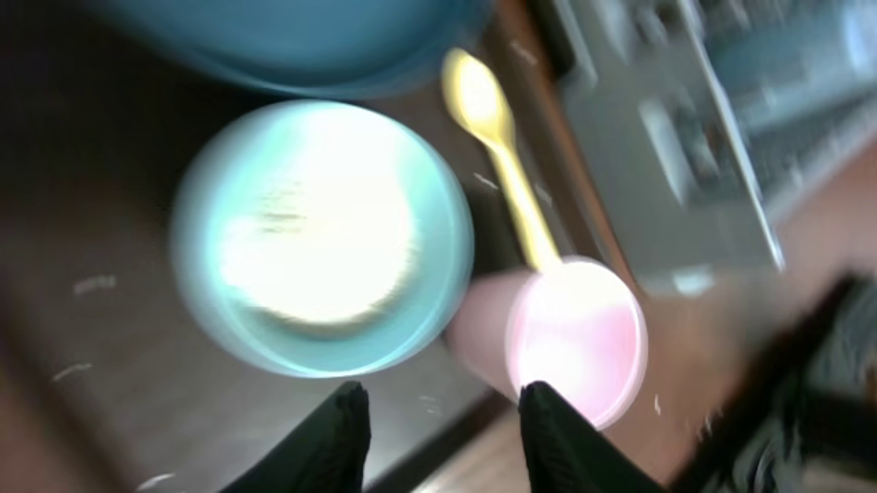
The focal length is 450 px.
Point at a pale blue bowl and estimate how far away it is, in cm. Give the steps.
Position in the image: (256, 143)
Edges: (322, 102), (322, 377)
Span in pixels = 377 - 102 = 275 px
Real span: about 12.0 cm
Depth = focal length * real span / span in pixels = 450 * 12.0 / 275 = 19.6 cm
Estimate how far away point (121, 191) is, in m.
0.20
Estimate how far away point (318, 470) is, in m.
0.06
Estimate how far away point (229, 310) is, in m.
0.19
